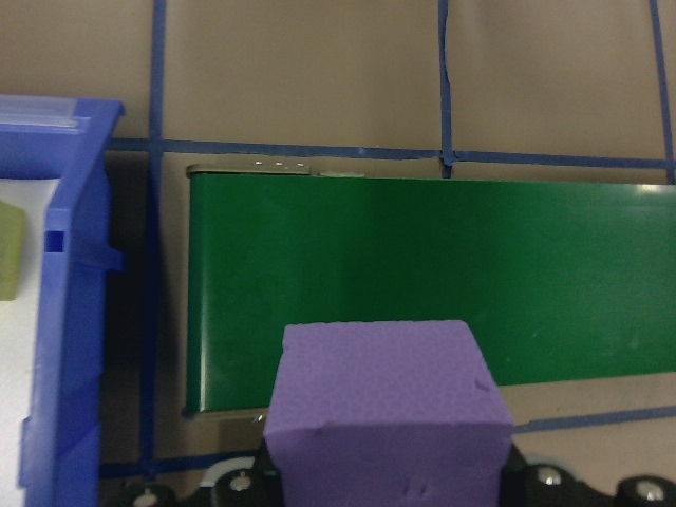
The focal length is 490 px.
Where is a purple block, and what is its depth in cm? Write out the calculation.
Location: (388, 416)
Endpoints: (269, 414), (508, 414)
Size in pixels = 508 - 269 = 239 px
Actual size: about 6.6 cm
Distance from the camera = focal length * actual size / size in pixels = 490 * 6.6 / 239 = 13.5 cm
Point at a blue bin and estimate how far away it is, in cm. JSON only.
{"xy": [55, 137], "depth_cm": 30.5}
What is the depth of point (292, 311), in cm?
31.9
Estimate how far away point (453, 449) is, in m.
0.135
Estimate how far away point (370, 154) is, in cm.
41.4
